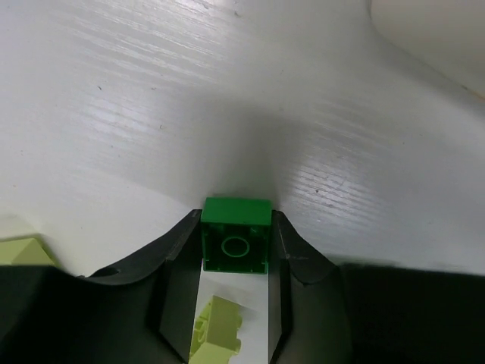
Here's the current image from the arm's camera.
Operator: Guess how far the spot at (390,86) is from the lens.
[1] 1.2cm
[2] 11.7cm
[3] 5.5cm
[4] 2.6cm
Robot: [2] 11.7cm
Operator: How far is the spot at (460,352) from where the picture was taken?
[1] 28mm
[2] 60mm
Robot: [1] 28mm
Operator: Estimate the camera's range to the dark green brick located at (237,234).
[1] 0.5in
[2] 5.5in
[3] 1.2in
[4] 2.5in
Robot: [2] 5.5in
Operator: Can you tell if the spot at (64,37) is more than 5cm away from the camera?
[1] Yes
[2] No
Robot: [1] Yes
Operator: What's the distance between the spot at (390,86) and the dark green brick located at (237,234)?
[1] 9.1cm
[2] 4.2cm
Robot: [1] 9.1cm
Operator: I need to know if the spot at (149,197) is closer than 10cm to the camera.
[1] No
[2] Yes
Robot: [1] No
